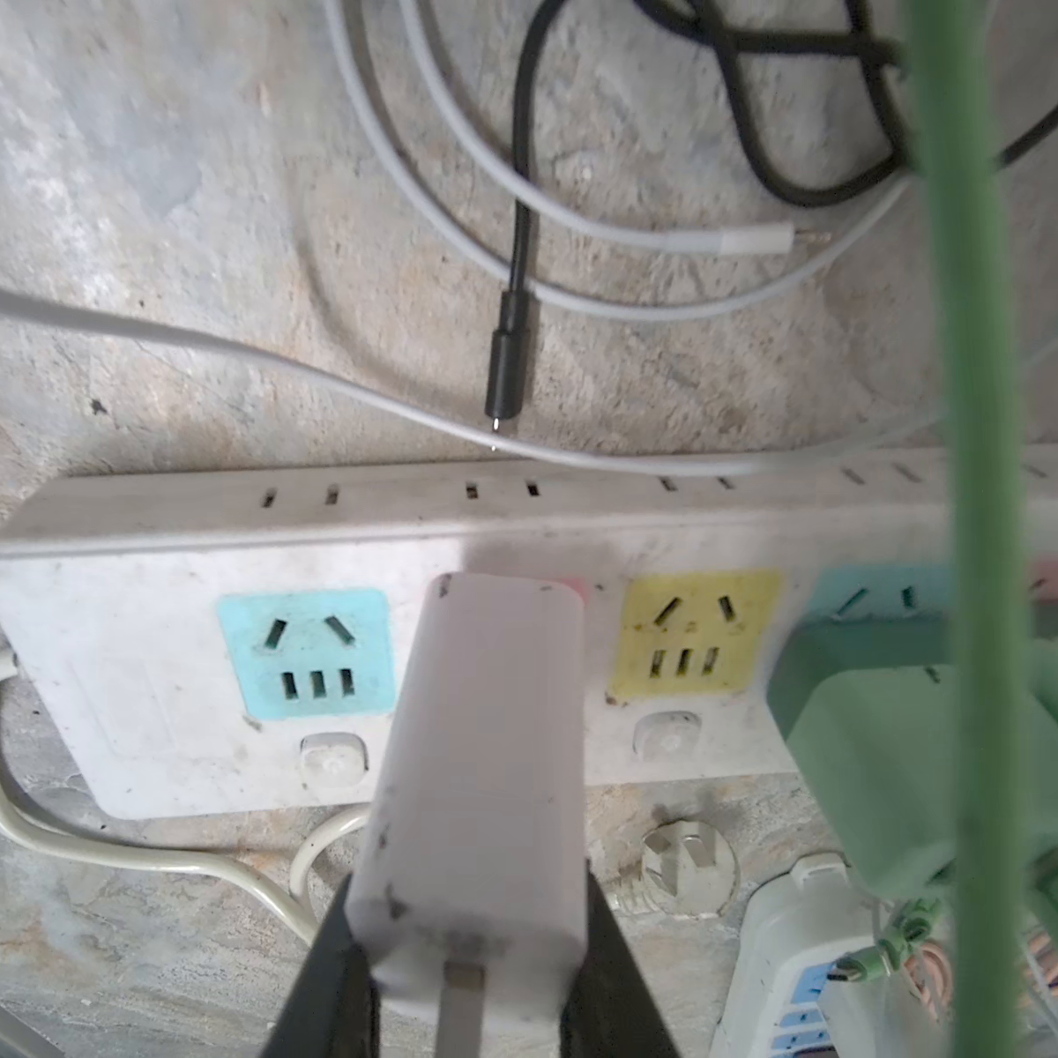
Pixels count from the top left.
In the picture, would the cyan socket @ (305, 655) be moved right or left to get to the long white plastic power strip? left
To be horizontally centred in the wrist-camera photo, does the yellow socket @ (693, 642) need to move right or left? left
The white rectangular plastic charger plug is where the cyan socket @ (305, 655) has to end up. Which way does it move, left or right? right
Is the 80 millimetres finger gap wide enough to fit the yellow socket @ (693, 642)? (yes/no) yes
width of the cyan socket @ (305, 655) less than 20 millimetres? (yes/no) no
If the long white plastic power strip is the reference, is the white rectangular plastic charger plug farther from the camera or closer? closer
